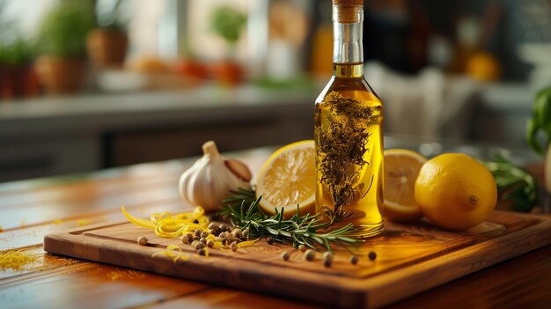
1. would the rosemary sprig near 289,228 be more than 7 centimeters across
No
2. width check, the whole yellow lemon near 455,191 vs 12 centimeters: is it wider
No
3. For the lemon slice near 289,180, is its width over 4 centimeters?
Yes
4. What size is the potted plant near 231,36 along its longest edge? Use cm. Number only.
19.1
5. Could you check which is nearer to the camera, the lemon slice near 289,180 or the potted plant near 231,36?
lemon slice
